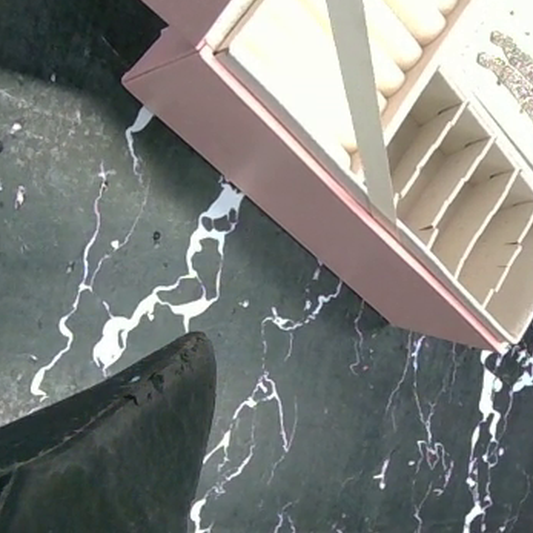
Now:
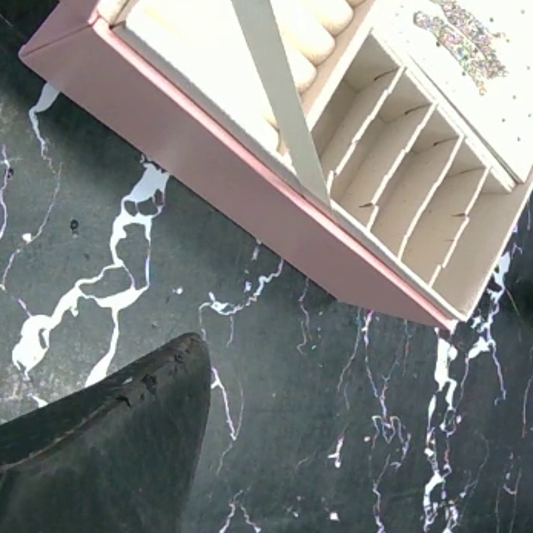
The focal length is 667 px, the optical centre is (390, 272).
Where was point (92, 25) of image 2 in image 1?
[199, 51]
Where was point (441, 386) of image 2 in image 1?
[485, 417]
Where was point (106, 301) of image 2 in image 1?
[179, 309]
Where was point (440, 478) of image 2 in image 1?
[480, 510]
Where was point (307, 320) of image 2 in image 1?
[361, 341]
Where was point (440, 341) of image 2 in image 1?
[486, 372]
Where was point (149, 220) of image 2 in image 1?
[223, 236]
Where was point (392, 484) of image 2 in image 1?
[433, 511]
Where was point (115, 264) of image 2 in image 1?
[190, 275]
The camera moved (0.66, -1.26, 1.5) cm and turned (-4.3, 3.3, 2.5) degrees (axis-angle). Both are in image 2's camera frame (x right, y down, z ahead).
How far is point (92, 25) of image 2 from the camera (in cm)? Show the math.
In image 1: (199, 51)
Lens distortion: small
Corrected for the turn = (199, 51) rotated by (4.3, -3.3, -2.5) degrees = (139, -1)
Shift in x = 139 - 92 = 47 px
Pixels from centre = 139 - 390 = -251 px
Depth = (focal length · move right - pixels from centre · move ahead) / shift = (667 · 0.66 - (-251) · 1.5) / 47 = (440.22 - (-376.5)) / 47 = 816.72 / 47 = 17.4 cm
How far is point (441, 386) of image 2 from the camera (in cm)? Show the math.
In image 1: (485, 417)
Lens distortion: small
Corrected for the turn = (485, 417) rotated by (4.3, -3.3, -2.5) degrees = (450, 361)
Shift in y = 361 - 386 = -25 px
Pixels from centre = 361 - 272 = 89 px
Depth = (focal length · move down - pixels from centre · move ahead) / shift = (667 · (-1.26) - 89 · 1.5) / (-25) = (-840.42 - 133.5) / (-25) = -973.92 / (-25) = 39.0 cm
